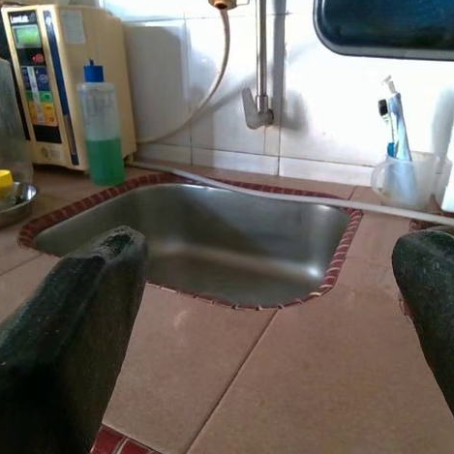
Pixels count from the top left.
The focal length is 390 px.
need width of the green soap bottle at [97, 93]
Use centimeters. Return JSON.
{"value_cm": 5.4}
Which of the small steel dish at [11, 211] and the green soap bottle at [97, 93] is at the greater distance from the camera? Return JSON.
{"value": "green soap bottle"}
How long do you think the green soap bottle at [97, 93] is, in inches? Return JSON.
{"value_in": 8.1}
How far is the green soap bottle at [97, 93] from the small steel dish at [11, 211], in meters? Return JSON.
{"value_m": 0.232}
